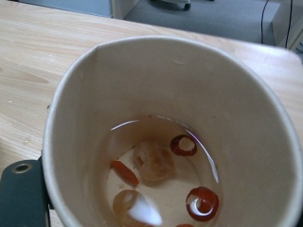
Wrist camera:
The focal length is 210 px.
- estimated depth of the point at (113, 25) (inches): 13.7
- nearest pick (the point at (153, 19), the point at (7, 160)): point at (7, 160)
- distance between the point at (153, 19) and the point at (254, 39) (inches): 29.5
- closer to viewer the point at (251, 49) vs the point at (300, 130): point at (300, 130)
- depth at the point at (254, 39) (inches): 59.6
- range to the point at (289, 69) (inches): 11.7
